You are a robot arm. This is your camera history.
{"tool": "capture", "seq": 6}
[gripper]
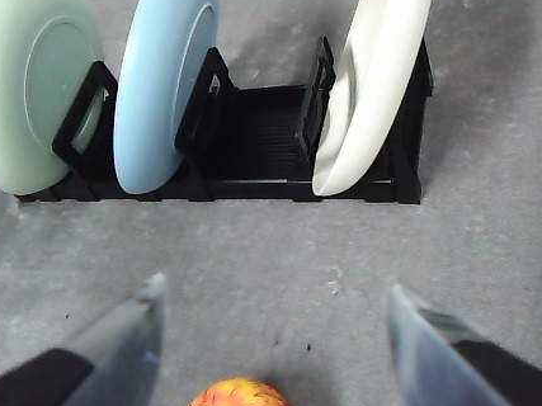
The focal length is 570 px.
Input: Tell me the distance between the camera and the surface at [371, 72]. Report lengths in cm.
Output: 29.8 centimeters.
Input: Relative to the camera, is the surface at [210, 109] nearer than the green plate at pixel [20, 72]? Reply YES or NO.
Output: NO.
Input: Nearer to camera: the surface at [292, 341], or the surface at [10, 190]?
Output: The surface at [292, 341].
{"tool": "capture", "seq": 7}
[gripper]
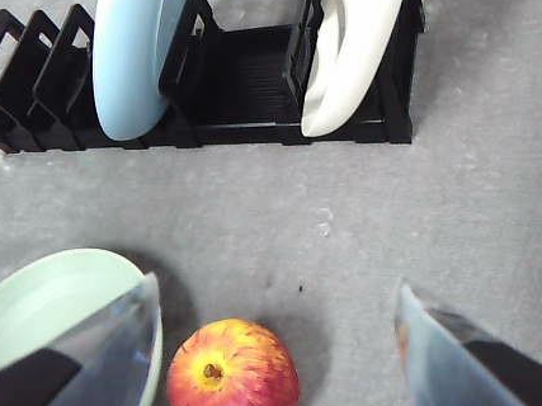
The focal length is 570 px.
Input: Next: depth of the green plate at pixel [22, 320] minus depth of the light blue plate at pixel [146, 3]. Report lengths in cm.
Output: 11.0 centimeters.
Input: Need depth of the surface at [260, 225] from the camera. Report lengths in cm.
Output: 42.5 centimeters.
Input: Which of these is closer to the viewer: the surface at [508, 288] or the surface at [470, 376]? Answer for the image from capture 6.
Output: The surface at [470, 376].
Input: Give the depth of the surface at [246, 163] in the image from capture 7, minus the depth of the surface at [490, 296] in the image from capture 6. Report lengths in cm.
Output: 9.0 centimeters.
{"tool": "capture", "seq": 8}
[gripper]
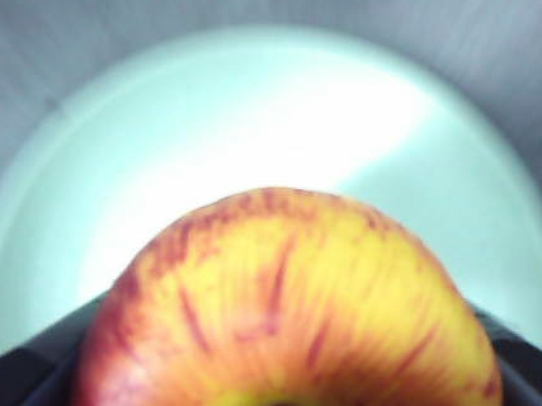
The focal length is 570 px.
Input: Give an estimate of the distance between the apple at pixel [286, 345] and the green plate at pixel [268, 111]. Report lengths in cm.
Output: 14.8 centimeters.
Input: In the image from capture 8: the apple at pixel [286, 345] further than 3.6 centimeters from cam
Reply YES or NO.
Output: YES.
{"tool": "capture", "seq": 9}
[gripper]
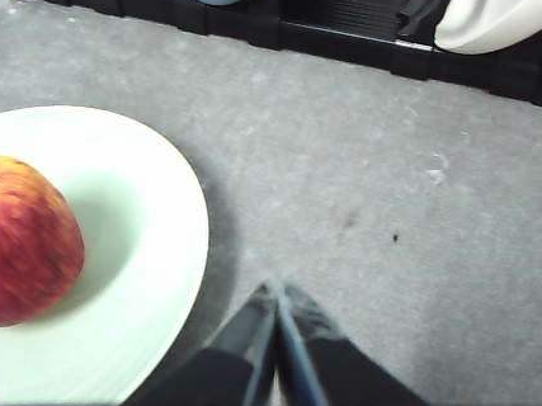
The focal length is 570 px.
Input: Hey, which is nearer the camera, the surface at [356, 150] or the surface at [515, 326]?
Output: The surface at [515, 326].
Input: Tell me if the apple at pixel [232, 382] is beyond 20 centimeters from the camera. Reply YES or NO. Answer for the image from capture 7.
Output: YES.
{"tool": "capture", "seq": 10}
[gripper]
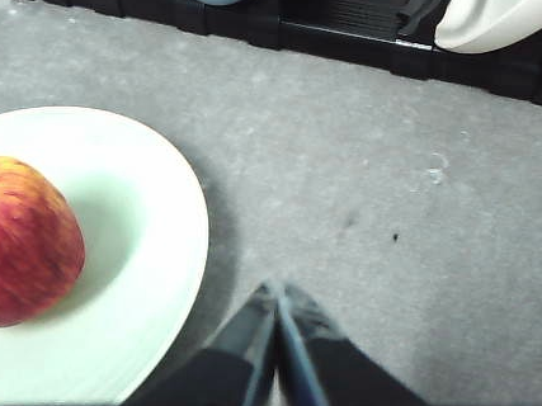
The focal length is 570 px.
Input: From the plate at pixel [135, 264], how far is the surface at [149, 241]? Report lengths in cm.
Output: 1.4 centimeters.
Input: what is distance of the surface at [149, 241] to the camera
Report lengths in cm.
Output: 29.6 centimeters.
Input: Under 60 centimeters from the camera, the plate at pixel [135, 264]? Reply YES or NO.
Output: YES.
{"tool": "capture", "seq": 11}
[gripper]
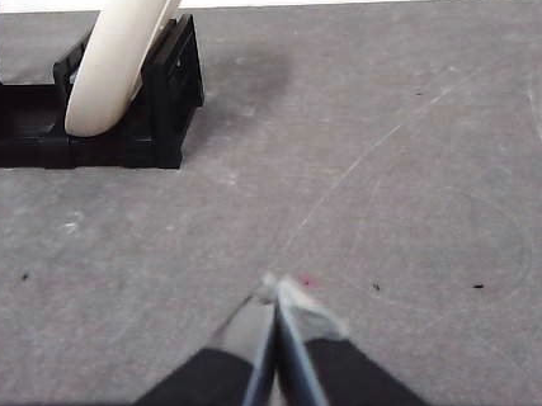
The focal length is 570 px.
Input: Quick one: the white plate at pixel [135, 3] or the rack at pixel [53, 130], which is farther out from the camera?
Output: The rack.
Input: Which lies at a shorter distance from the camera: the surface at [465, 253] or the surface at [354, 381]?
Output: The surface at [354, 381].
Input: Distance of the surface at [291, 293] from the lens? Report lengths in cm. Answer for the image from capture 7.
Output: 39.2 centimeters.
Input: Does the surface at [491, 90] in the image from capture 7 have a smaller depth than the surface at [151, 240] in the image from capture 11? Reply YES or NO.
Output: NO.
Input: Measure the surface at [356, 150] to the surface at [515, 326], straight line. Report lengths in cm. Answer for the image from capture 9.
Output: 12.5 centimeters.
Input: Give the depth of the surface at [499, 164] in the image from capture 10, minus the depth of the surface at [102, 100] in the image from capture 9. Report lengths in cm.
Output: -5.6 centimeters.
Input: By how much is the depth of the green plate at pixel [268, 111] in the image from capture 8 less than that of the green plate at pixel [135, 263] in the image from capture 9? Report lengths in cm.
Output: 7.5 centimeters.
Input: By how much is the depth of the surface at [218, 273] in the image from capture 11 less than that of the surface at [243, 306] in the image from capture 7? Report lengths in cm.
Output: 8.2 centimeters.
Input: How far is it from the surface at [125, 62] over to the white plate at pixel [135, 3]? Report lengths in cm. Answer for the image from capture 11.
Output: 3.6 centimeters.
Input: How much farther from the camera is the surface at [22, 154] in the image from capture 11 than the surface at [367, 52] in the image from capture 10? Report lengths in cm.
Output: 6.3 centimeters.
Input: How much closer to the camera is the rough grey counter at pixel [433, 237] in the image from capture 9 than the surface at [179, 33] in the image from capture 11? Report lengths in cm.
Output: 13.0 centimeters.
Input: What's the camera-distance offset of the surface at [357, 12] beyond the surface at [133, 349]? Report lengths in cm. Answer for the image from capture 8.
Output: 14.5 centimeters.
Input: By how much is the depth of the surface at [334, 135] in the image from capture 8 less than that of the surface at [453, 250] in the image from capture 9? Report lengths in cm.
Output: 6.8 centimeters.
